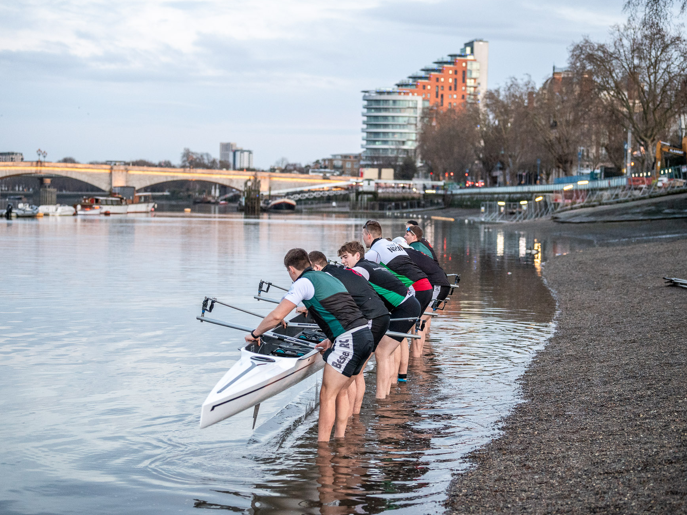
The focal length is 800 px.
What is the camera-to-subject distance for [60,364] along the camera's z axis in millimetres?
12135

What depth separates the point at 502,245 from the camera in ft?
140

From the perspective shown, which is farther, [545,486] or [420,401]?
[420,401]

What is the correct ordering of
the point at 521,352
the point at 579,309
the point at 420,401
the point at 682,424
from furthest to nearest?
the point at 579,309 > the point at 521,352 > the point at 420,401 > the point at 682,424

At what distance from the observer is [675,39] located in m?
51.4

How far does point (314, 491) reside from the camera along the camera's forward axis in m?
6.94

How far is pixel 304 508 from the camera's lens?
6587mm

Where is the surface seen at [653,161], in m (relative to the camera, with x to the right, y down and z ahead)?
(22.08, -6.80, 57.10)

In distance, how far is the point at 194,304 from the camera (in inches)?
749

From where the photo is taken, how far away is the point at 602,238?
41.7 meters

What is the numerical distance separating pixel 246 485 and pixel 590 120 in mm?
56111

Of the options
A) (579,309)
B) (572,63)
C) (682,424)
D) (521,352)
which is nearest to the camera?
(682,424)

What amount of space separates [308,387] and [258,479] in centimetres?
373

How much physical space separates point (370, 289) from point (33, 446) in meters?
3.85

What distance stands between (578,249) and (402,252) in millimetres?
27238

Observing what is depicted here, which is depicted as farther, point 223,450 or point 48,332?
point 48,332

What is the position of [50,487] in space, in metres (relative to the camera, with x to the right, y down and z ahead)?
(-2.61, 2.06, 7.10)

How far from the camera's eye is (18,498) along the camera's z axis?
6.82 m

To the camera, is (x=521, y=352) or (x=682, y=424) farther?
(x=521, y=352)

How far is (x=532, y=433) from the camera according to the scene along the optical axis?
8101 millimetres

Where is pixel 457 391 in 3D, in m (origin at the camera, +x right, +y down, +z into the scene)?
(1.50, 1.76, 10.55)

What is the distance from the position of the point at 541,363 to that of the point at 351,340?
17.1ft

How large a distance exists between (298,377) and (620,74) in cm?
5303
